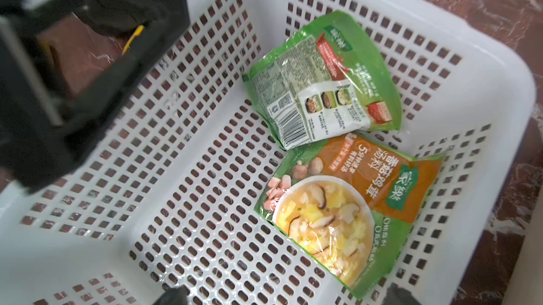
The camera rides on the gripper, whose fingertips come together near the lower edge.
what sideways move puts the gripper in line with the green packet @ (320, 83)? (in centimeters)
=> right 3.4cm
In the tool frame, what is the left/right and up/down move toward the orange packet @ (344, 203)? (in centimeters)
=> right 5.4cm, down 5.5cm
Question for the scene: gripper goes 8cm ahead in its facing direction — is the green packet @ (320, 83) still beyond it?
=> yep
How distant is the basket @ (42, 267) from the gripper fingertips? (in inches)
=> roughly 8.4in
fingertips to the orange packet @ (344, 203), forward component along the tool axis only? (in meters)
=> roughly 0.131m
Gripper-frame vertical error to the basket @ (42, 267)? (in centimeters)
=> down 7.2cm
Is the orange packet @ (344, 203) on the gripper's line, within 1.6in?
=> nope
